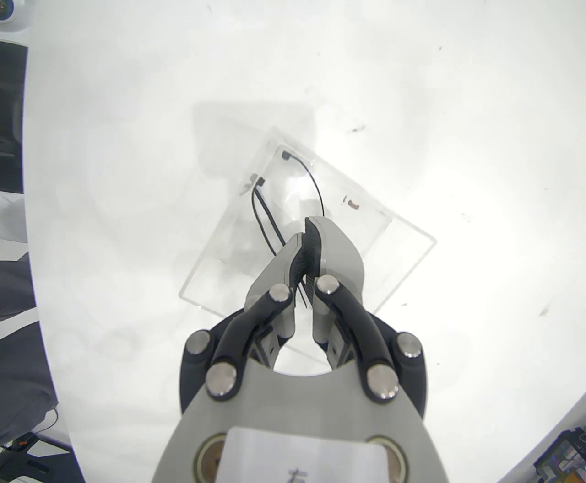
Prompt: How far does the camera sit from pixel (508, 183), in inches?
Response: About 5.7 inches

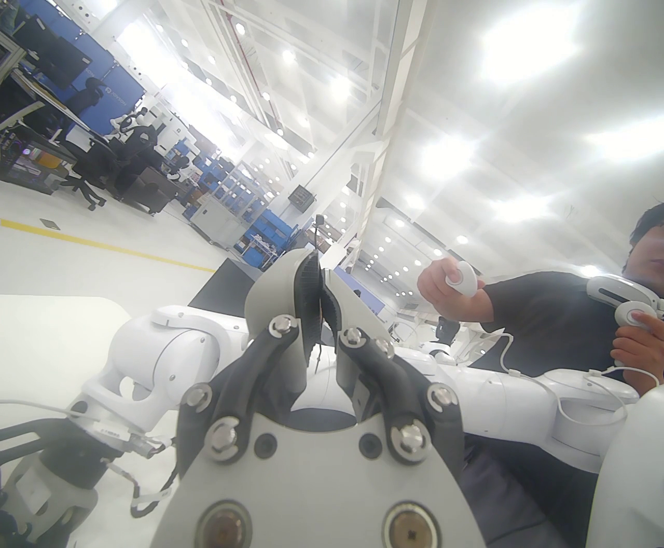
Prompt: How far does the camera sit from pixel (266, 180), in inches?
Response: About 261.3 inches

